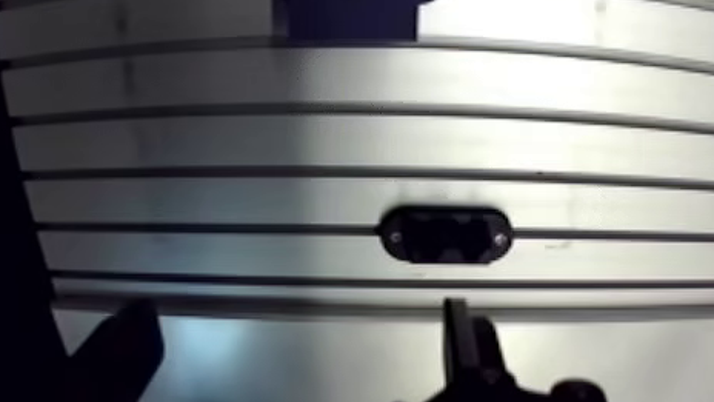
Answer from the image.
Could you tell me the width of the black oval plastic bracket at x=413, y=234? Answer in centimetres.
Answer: approximately 4.3 cm
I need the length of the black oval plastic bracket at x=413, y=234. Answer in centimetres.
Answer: approximately 10.6 cm
